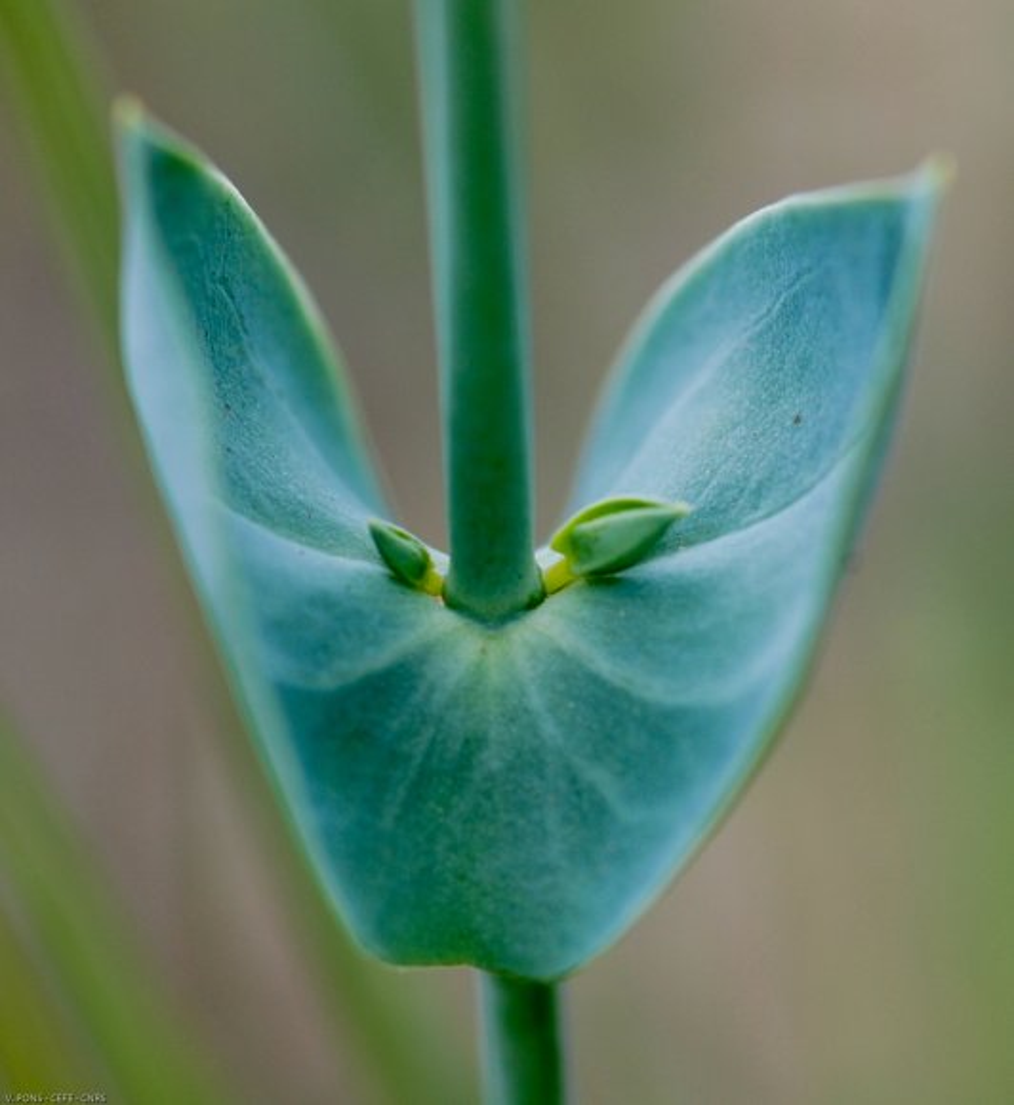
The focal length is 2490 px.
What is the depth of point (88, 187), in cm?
10.5
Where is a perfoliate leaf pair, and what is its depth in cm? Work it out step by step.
Location: (628, 616)
Opposite edges: (231, 669), (887, 433)
Span in the image = √((887 − 231)² + (669 − 433)²) = 697 px
True span ≈ 2.1 cm
Distance = focal length × true span ÷ span in the image = 2490 × 2.1 ÷ 697 = 7.5 cm
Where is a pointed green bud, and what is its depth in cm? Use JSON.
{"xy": [610, 538], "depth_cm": 8.0}
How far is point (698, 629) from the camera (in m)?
0.076
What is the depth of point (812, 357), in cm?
7.8
